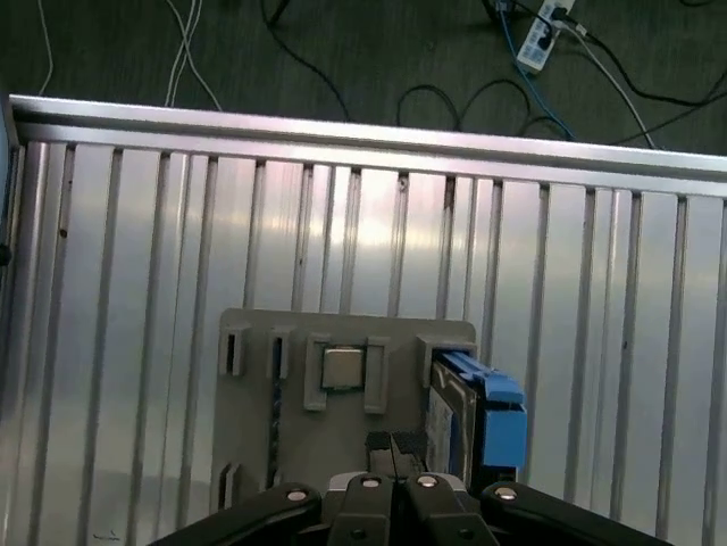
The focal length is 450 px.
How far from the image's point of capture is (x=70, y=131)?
14.70 inches

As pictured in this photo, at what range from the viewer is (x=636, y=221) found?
383 mm

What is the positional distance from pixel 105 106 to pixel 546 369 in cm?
43.0

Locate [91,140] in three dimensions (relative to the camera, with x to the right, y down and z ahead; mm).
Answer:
(-225, -115, 373)

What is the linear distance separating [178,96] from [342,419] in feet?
3.80

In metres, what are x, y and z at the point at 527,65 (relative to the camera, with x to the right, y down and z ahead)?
(0.455, -0.580, 1.219)

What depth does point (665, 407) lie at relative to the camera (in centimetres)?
38.0

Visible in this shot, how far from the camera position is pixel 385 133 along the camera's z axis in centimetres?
37.7

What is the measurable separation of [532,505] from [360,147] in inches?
12.90

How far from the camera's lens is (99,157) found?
375mm

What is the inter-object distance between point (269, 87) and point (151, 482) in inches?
43.27

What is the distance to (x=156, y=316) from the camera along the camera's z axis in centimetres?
37.1

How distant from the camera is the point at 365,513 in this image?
97mm

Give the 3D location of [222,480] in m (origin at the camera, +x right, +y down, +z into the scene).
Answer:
(-0.106, 0.154, 0.341)

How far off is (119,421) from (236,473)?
4.28 inches

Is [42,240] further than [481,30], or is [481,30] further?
[481,30]

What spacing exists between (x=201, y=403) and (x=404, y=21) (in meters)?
1.21

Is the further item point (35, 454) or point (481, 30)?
point (481, 30)

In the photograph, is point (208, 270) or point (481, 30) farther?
point (481, 30)

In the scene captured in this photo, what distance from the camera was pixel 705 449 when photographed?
1.234 feet

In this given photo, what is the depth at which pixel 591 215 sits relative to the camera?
1.262ft
